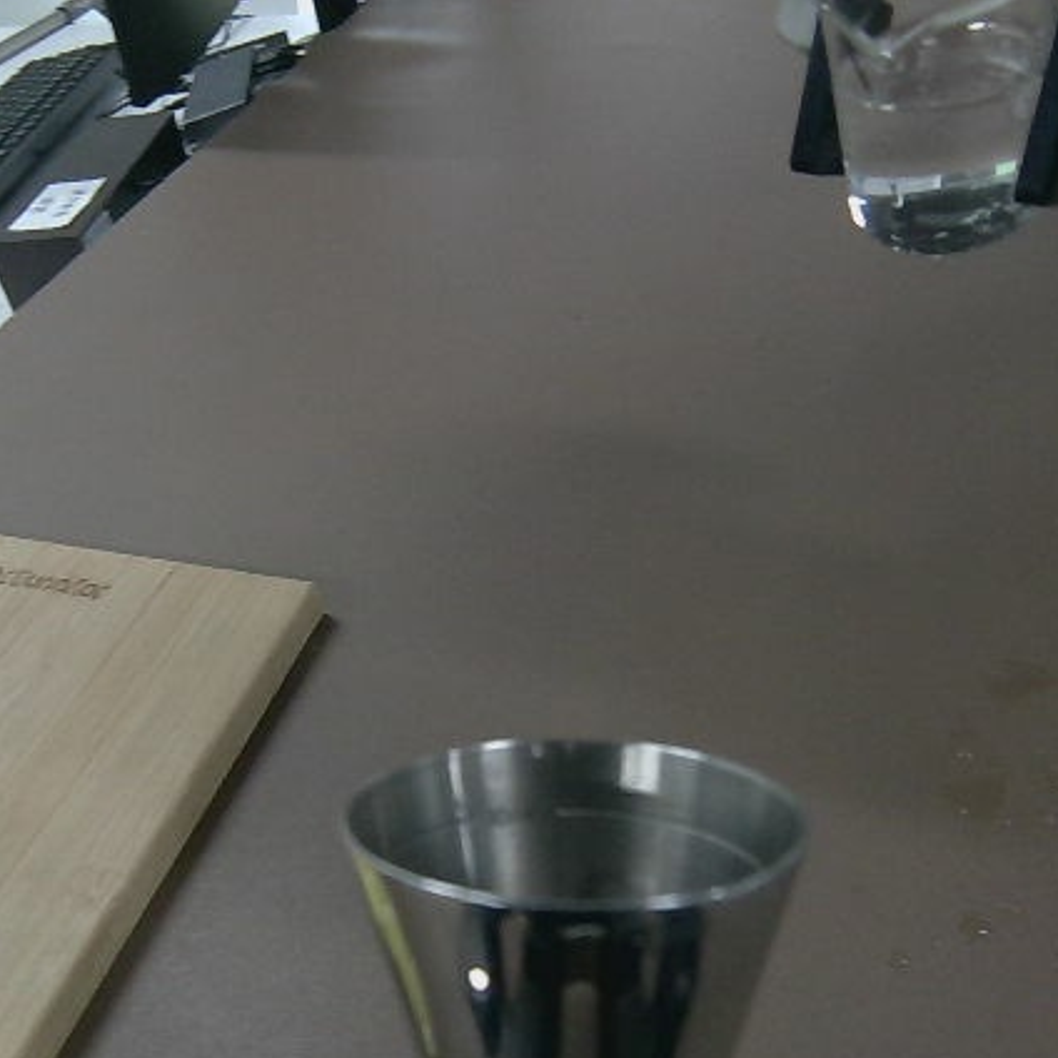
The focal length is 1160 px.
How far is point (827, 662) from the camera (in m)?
0.411
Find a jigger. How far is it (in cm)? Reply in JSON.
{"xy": [557, 1036], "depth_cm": 11.5}
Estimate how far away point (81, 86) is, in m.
1.175
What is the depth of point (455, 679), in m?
0.431
